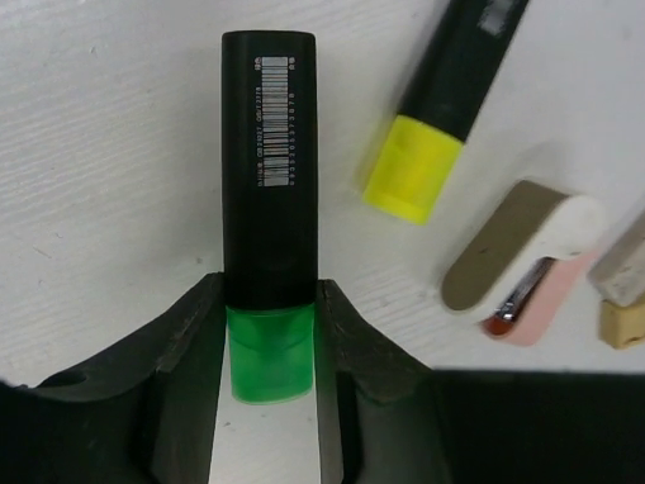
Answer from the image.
<question>Which has the lower depth value, point (191, 142) or the green highlighter seen at (269, 172)?</question>
<answer>The green highlighter seen at (269, 172)</answer>
<question>What's the camera depth reading for point (24, 174)? Round it.</question>
<answer>6 in</answer>
<question>Does point (262, 480) lie beyond 12 in of the camera? Yes or no?</question>
<answer>No</answer>
